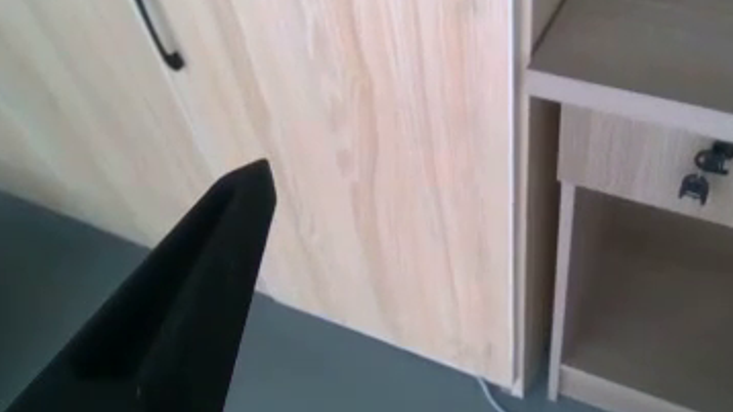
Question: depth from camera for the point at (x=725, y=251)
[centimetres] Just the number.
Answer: 102.0

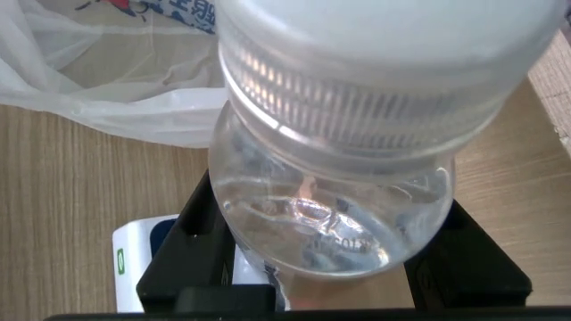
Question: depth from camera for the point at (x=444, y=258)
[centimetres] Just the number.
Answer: 7.2

